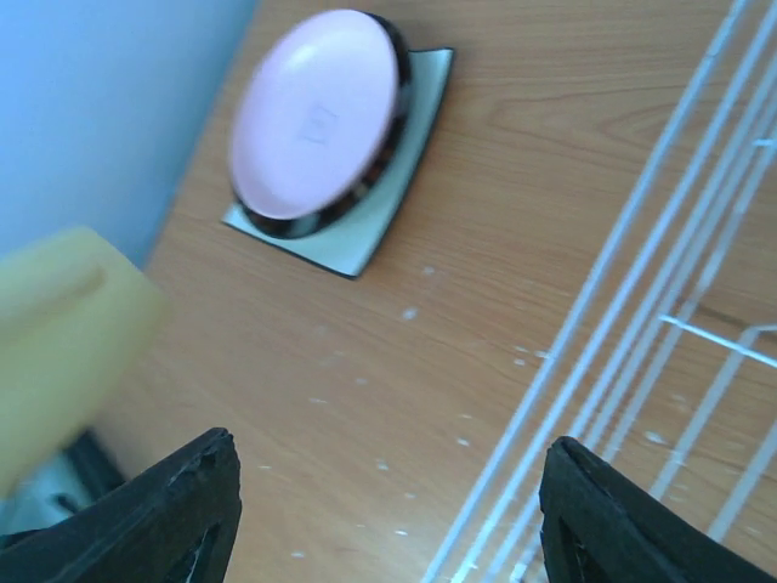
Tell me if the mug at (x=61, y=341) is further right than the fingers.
no
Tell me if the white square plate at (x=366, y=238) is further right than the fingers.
no
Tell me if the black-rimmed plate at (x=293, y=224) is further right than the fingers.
no
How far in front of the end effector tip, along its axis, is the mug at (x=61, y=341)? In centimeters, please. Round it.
about 9 centimeters
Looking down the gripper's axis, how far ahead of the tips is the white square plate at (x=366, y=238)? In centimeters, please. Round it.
about 31 centimeters
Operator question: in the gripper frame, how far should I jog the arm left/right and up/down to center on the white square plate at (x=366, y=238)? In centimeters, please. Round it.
2 centimeters to the left, then 8 centimeters down
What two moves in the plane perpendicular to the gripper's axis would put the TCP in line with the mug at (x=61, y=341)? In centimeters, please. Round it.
14 centimeters to the left, then 4 centimeters down
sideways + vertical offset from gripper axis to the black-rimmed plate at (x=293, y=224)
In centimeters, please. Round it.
9 centimeters to the left, then 7 centimeters down
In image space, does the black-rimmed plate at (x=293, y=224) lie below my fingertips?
no
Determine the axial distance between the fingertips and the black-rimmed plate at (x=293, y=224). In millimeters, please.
about 335 millimeters
